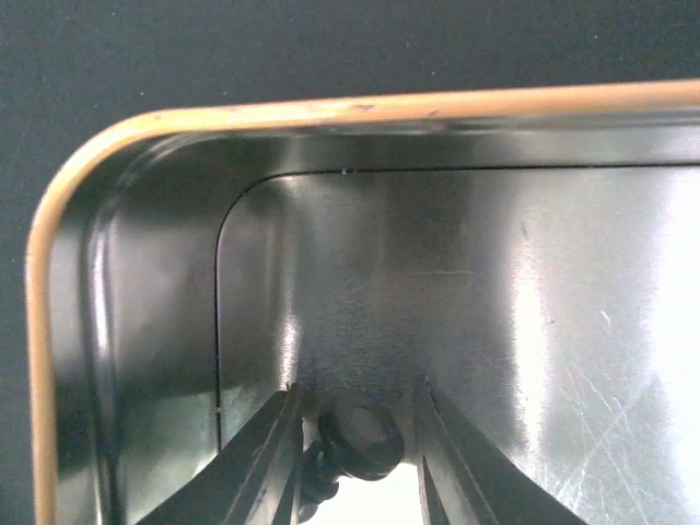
Is the point at <120, 347> in excess of 3.1 centimeters from the lens?
yes
Estimate the distance that separates the point at <27, 231> and the point at <359, 173>.
9.0 centimeters
Find the distance between the point at <27, 231> and the camera.
11.3 centimeters
Is the point at <79, 86> out past 6 centimeters from the camera?
yes
Please determine how far apart the point at <96, 39> and the point at <120, 347> are.
8.6 centimeters
How far back from the lens is the point at <378, 235>?
9.7 centimeters
Can you measure the point at <617, 247> to the point at <378, 235>?
5.1 centimeters
